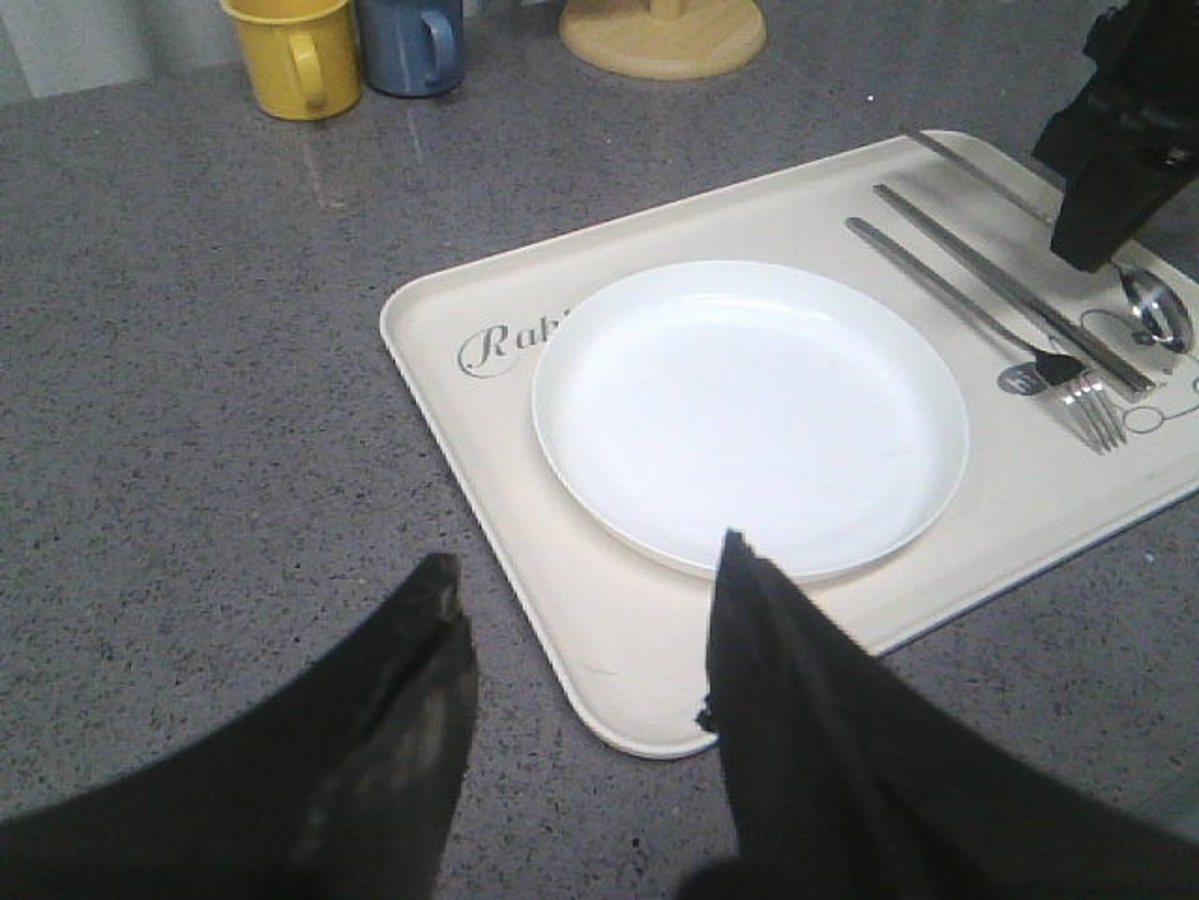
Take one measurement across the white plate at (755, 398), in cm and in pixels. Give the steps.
True span ≈ 18.3 cm
Edges: (534, 414), (965, 423)
Apparent span = √((965 - 534)² + (423 - 414)²) = 431 px
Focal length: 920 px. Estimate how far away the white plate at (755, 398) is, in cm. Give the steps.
Distance from the camera = focal length × true span / apparent span = 920 × 18.3 / 431 = 39.1 cm
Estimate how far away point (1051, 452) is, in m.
0.398
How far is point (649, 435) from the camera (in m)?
0.397
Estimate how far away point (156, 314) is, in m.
0.453
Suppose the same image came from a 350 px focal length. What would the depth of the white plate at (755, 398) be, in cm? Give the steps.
Distance from the camera = focal length × true span / apparent span = 350 × 18.3 / 431 = 14.9 cm
